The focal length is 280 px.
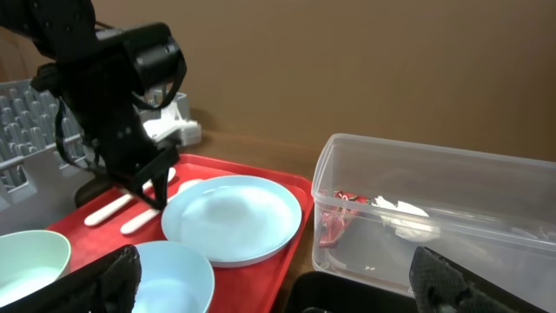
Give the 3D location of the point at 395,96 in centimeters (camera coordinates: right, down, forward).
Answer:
(23.2, -11.5, 54.1)

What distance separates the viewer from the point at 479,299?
64 millimetres

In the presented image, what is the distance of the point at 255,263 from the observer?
0.32 meters

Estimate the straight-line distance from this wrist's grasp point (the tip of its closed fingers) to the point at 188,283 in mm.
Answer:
226

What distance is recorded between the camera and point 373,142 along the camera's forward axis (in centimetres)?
40.3

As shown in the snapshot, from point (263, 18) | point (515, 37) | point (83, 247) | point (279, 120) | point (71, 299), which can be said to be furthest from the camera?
point (279, 120)

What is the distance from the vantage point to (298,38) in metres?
0.56

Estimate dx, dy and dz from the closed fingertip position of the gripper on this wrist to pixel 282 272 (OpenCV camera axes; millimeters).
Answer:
(8, 90, 205)

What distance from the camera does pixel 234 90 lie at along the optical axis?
2.117ft

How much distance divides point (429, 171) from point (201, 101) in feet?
1.68

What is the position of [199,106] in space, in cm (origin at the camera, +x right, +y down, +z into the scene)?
(-18.7, -12.1, 69.3)

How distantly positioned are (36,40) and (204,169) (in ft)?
1.06

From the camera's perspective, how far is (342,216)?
27.7 cm

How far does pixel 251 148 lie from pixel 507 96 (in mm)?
483

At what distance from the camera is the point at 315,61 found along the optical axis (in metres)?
0.56

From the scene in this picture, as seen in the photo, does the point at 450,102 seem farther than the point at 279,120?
No

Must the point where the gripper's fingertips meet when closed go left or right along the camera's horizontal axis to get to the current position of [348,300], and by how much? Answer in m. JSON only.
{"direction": "right", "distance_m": 0.069}

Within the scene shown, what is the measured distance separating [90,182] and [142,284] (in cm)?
22.1

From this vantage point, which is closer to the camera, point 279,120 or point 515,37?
point 515,37

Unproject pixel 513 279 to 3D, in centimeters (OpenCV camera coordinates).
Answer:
(21.1, 10.9, 24.7)

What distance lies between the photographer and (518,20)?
440mm

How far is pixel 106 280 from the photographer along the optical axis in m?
0.08

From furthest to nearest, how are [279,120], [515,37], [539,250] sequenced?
[279,120]
[515,37]
[539,250]

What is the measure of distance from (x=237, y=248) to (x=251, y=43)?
42.5cm

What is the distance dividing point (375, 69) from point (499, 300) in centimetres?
53.1

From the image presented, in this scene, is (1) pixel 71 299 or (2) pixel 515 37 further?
(2) pixel 515 37

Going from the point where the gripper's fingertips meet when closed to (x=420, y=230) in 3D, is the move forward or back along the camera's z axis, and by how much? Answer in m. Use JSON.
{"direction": "forward", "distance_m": 0.160}
